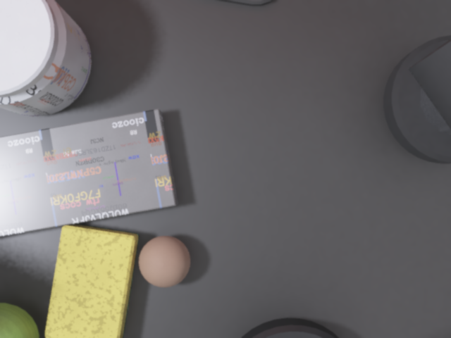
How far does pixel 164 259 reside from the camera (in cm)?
49.6

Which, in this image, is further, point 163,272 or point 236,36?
point 236,36

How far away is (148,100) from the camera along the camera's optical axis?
1.764ft

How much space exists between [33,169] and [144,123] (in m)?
0.092

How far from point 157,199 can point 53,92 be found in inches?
4.40

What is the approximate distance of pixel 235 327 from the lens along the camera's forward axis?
53.4 centimetres

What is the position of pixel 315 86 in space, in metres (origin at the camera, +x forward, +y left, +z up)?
(0.538, -0.073, 0.067)

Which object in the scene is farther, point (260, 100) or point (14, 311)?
point (260, 100)

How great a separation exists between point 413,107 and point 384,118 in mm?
38

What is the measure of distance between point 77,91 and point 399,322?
0.317 m

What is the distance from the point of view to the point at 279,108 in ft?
1.764

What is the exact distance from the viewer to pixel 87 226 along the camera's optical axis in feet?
1.728

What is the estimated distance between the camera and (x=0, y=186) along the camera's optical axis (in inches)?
20.09

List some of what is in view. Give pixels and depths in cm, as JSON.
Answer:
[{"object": "sponge", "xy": [91, 282], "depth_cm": 50.6}]

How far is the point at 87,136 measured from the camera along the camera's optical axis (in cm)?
51.1

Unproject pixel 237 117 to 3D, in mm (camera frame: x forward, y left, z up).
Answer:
(537, -10, 42)

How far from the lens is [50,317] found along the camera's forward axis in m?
0.506

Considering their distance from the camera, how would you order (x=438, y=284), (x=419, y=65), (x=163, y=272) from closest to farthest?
1. (x=419, y=65)
2. (x=163, y=272)
3. (x=438, y=284)
